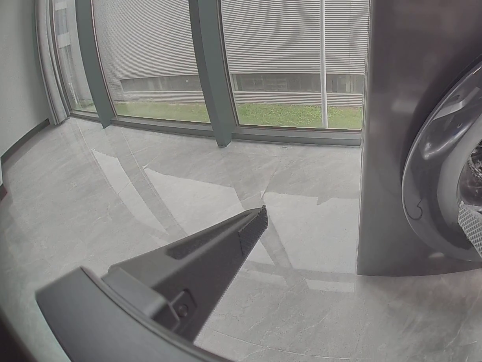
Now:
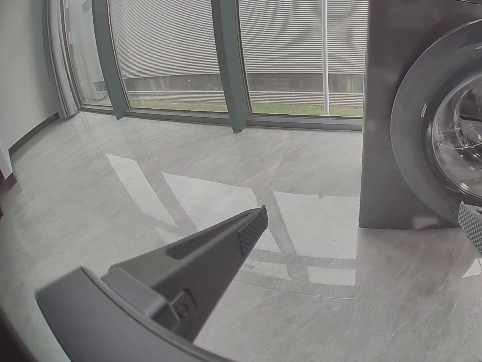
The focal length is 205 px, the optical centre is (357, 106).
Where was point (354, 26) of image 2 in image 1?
[353, 26]
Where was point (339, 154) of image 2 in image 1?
[334, 176]
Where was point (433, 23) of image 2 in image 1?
[473, 27]
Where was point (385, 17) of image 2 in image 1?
[396, 16]
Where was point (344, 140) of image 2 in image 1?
[340, 158]
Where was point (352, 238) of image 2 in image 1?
[348, 286]
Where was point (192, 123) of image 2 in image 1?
[177, 135]
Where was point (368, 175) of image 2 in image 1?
[368, 229]
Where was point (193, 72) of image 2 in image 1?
[175, 79]
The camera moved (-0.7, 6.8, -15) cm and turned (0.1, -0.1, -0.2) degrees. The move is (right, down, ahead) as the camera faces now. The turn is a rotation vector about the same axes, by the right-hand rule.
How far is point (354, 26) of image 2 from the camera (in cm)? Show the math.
Same point in image 1: (353, 26)
Lens distortion: small
Corrected for the turn = (353, 26) rotated by (-0.1, 0.1, 0.2) degrees = (354, 26)
Parallax in x = 354 - 354 = 0 px, too small to triangulate
Depth ≈ 107.1 cm
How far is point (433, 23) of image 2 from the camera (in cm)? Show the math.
Same point in image 1: (473, 27)
Lens distortion: too large to triangulate
Depth ≈ 36.7 cm
